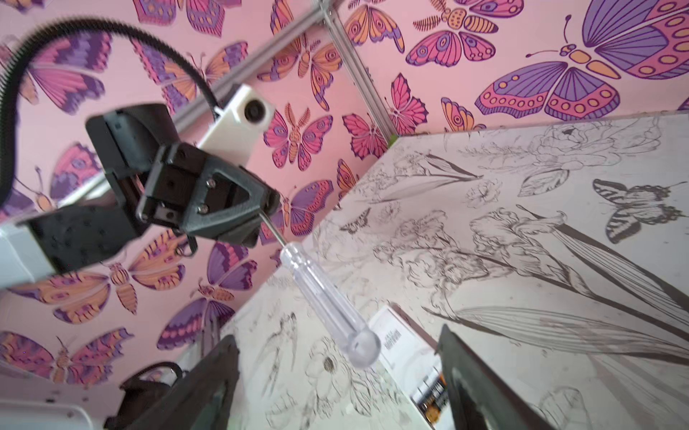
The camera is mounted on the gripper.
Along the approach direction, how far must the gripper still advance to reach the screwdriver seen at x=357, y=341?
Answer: 0.7 cm.
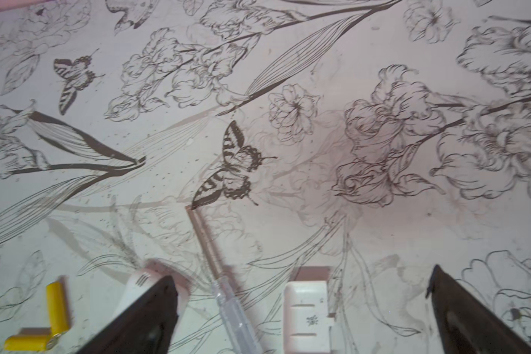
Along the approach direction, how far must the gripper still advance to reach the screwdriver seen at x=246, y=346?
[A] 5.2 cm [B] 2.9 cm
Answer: [A]
